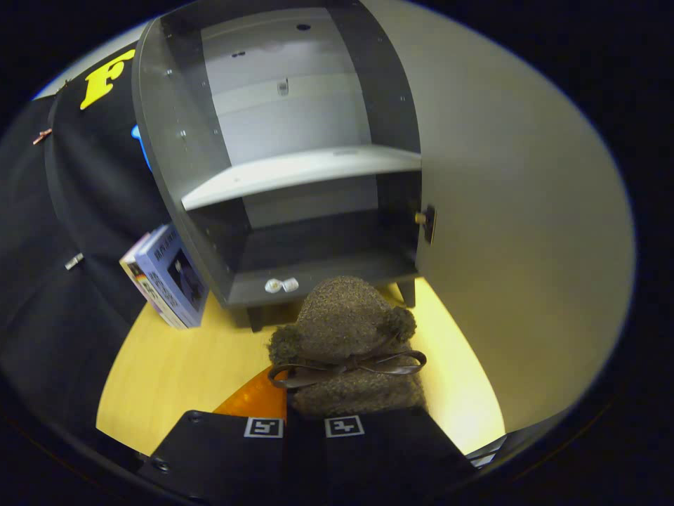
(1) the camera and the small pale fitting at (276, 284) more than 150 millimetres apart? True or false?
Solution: true
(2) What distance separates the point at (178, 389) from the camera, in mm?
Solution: 289 millimetres
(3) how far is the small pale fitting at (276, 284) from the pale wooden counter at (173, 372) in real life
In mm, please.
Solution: 327 millimetres
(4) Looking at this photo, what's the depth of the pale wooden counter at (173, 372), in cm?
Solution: 32.4 centimetres
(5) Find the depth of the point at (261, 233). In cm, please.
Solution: 56.2 centimetres
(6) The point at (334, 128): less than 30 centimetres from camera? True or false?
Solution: false
